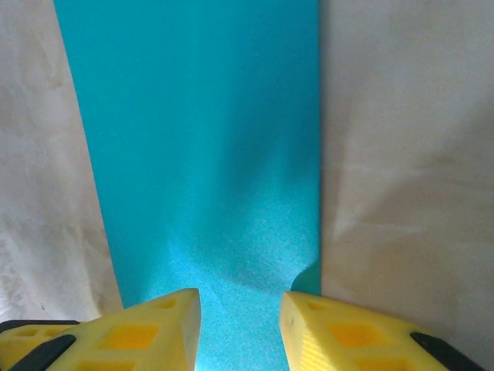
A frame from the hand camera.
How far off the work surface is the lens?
7cm
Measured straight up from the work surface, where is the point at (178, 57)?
0cm
